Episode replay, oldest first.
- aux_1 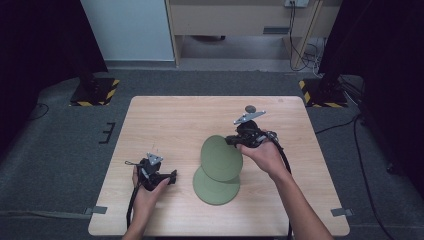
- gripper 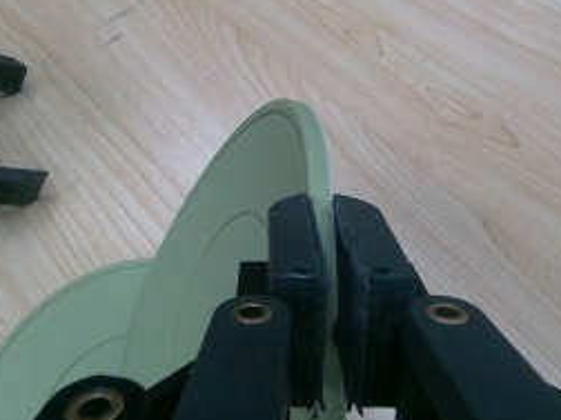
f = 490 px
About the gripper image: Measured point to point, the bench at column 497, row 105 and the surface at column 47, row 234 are 265 millimeters apart.
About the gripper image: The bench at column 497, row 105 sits 275 millimeters from the camera.
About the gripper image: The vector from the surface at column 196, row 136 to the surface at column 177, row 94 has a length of 38 millimeters.
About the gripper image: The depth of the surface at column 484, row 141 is 265 millimeters.
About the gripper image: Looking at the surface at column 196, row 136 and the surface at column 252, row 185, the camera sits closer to the surface at column 252, row 185.
